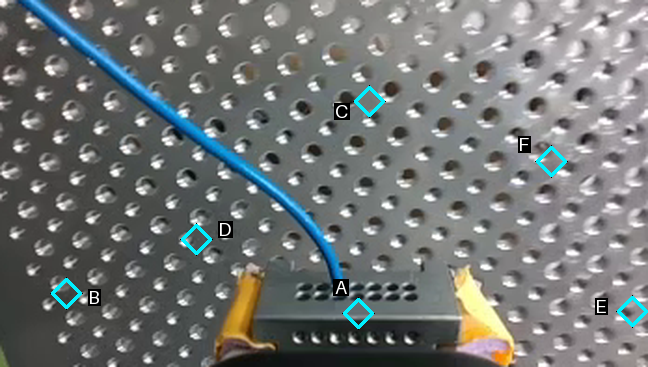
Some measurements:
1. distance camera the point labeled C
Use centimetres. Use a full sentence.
In camera coordinates, the point labeled C has a depth of 24.7cm.
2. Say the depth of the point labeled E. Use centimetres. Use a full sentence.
The point labeled E has a depth from the camera of 26.8cm.
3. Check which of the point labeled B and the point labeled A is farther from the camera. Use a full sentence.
Ranking the point labeled B and the point labeled A by depth, the farther comes out as the point labeled B.
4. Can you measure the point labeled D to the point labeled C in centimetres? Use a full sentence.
As the crow flies, the point labeled D to the point labeled C is 10.6cm.
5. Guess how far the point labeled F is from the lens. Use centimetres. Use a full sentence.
Along the camera's viewing axis, the point labeled F is 25.0cm out.
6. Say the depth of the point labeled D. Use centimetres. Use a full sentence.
From where the picture was taken, the point labeled D is about 27.3cm away.
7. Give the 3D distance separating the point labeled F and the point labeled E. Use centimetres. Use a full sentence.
In the real scene, the point labeled F and the point labeled E are separated by 9.0cm, point to point.
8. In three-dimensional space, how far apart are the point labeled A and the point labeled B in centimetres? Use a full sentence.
A string stretched from the point labeled A to the point labeled B would measure 22.7cm.
